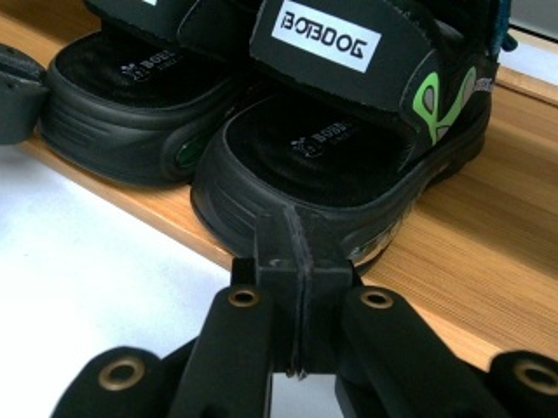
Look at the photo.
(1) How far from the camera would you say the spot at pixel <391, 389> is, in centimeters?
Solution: 5.1
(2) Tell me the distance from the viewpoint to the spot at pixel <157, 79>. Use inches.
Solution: 5.5
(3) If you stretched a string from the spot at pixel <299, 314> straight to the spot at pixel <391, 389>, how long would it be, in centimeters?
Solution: 2.5
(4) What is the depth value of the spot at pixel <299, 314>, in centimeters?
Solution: 7.4
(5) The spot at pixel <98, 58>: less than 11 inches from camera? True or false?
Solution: True
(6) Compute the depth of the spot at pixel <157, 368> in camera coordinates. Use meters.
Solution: 0.053
